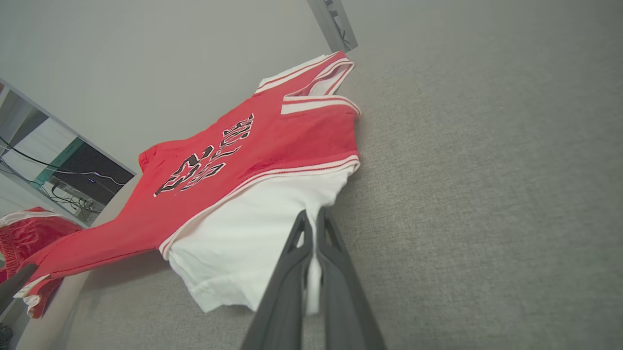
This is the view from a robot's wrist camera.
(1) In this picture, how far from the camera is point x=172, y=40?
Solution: about 64.8 cm
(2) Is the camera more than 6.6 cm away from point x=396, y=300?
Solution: yes
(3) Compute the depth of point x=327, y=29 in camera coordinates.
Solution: about 60.8 cm
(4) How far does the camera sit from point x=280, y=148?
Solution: about 19.6 cm
